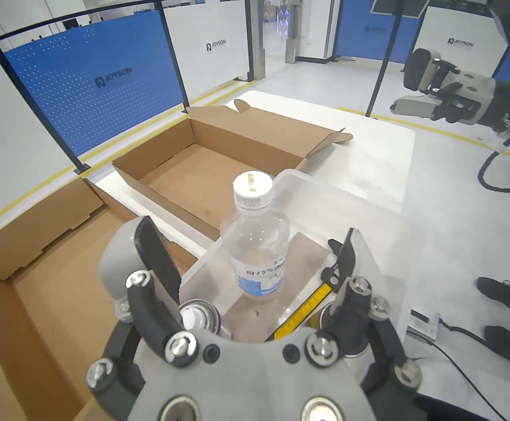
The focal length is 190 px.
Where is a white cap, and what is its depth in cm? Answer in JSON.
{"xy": [252, 186], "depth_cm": 15.0}
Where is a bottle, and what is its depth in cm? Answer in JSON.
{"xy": [255, 233], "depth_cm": 16.5}
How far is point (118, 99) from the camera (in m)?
1.85
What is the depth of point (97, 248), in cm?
32.0
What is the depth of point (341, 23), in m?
3.27
